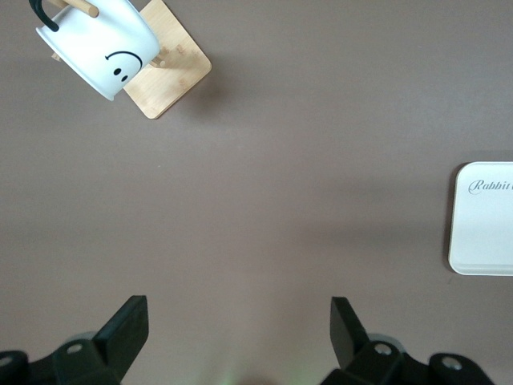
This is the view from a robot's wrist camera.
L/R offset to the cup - left by 141 millimetres
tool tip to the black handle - 311 millimetres
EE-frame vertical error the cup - up by 197 millimetres
